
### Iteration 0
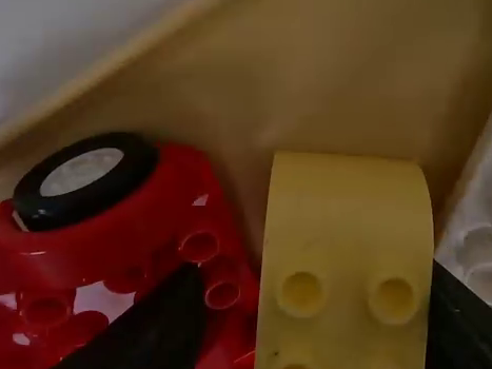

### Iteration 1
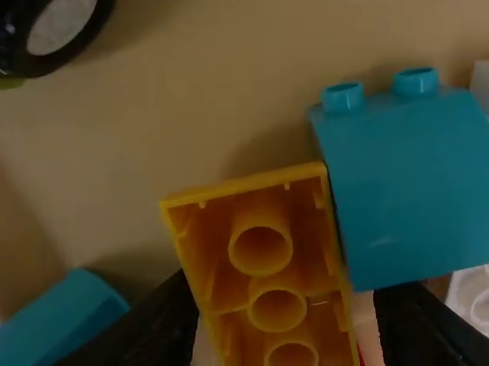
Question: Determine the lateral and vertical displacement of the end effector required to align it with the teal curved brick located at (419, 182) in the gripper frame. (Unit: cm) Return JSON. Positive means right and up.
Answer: {"right_cm": 2.5, "up_cm": 4.1}

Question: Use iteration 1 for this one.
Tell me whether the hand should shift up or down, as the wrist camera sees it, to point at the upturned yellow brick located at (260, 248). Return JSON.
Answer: {"result": "up"}

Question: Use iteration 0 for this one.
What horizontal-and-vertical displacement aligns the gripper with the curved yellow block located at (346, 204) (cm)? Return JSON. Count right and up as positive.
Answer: {"right_cm": 0.8, "up_cm": 2.6}

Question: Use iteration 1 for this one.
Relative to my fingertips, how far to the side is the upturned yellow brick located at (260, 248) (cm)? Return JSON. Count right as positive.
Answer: {"right_cm": -0.6}

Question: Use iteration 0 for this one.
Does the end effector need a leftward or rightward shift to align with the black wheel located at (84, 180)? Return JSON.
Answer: {"result": "left"}

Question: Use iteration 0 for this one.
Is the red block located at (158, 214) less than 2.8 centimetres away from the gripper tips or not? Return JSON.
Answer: {"result": false}

